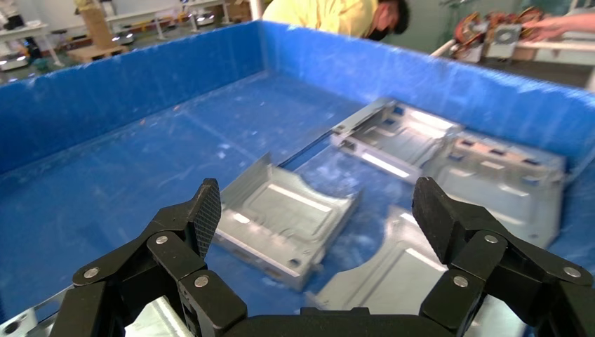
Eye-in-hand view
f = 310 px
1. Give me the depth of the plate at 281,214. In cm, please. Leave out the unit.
28.9
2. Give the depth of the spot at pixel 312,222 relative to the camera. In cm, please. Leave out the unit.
27.9
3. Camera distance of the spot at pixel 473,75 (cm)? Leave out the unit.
34.0
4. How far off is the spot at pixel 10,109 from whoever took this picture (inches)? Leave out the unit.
13.1
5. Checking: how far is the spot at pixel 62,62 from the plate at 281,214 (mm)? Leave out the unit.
5423
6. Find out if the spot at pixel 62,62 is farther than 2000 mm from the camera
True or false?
true
